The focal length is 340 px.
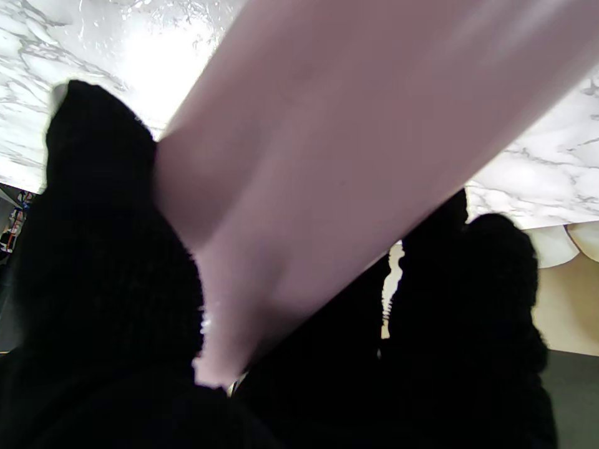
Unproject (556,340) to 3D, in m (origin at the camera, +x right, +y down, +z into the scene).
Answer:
(0.344, 0.154, 0.421)

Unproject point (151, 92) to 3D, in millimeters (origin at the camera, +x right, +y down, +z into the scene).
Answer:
(-120, -108, 293)

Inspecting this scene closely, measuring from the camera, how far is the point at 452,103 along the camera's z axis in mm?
71

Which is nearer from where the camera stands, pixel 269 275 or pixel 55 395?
pixel 55 395

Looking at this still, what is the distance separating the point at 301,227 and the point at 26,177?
0.769 meters

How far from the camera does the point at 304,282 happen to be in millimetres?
96

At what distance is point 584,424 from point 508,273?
0.470 meters

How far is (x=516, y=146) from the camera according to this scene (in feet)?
0.804

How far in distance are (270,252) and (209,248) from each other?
0.051ft

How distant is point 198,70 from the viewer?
0.826ft

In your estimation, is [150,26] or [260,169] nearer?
[260,169]

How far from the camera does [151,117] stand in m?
0.333

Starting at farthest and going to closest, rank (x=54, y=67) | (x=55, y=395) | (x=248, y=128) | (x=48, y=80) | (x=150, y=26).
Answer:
(x=48, y=80), (x=54, y=67), (x=150, y=26), (x=248, y=128), (x=55, y=395)

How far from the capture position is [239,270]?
0.304ft

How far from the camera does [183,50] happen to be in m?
0.236

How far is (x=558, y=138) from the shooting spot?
0.225 m

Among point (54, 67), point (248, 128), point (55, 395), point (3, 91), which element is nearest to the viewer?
point (55, 395)

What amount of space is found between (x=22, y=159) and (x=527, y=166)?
0.680 metres

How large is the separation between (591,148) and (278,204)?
0.256 m

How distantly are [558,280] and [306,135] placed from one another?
1.728 feet

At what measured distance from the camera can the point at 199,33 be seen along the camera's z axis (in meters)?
0.218

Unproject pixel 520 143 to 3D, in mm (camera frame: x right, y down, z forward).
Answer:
(162, -59, 241)
